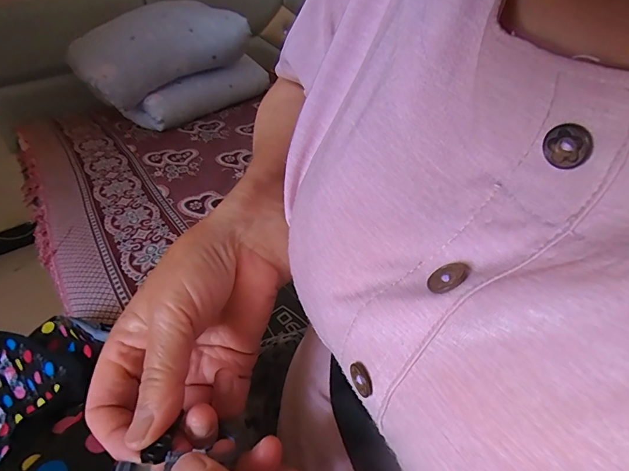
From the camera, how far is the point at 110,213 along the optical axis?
0.887 metres

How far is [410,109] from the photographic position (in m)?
0.151

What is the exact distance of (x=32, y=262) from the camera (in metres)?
1.539

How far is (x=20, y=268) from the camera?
4.970 ft

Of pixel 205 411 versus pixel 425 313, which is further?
pixel 205 411

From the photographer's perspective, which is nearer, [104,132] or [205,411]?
[205,411]

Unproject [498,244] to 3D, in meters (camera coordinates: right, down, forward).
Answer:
(0.054, 0.003, 0.119)

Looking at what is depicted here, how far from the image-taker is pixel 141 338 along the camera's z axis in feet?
0.668

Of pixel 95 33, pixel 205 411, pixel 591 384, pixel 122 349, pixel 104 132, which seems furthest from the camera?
pixel 104 132

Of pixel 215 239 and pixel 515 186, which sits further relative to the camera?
pixel 215 239

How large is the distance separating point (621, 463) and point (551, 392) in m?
0.017

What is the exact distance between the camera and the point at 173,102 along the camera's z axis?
1.320 metres

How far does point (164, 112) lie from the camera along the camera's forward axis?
129.9 centimetres

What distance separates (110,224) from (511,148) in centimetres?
88.8

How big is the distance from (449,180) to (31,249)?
1.896m

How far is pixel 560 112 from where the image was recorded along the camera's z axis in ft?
0.370

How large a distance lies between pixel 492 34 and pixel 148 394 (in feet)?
0.629

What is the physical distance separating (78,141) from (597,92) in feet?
4.770

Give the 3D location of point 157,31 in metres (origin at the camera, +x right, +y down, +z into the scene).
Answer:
(-0.503, -0.654, 1.220)

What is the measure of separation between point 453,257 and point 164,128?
4.570 ft

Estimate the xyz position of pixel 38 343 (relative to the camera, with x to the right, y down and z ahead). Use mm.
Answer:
(-373, 147, 506)

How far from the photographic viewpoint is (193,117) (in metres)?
1.424

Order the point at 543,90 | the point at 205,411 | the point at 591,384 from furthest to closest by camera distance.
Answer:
the point at 205,411 → the point at 543,90 → the point at 591,384
